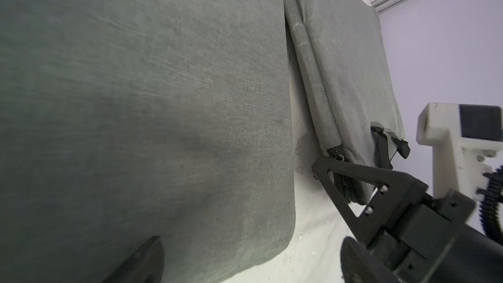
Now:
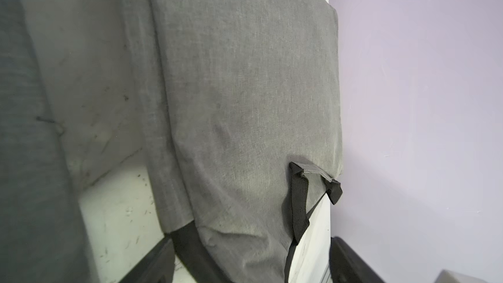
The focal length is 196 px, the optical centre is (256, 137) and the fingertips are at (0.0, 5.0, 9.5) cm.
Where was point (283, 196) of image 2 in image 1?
[373, 151]
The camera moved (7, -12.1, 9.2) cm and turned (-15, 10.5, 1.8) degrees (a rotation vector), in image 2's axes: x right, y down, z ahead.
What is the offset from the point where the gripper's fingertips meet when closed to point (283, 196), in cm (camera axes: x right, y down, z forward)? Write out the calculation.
Same point in image 1: (373, 151)
Lens distortion: small
Without the rotation = (373, 151) rotated by (15, -10.5, -1.8) degrees = (330, 97)
Disparity in y = 97 - 196 = -99 px
Pixels from centre = 97 - 137 = -40 px
Depth = (focal length × move down - pixels from centre × move ahead) / disparity = (196 × (-12.1) - (-40) × 9.2) / (-99) = (-2371.6 - (-368)) / (-99) = -2003.6 / (-99) = 20.2 cm
Right of the camera ≈ 2.8 cm
Down from the camera ≈ 5.8 cm
Offset = (right, down, depth) - fingertips = (2.8, 5.8, 20.2) - (0.0, 5.0, 9.5) = (2.8, 0.8, 10.7) cm
Would the fingertips close on that exact spot? no
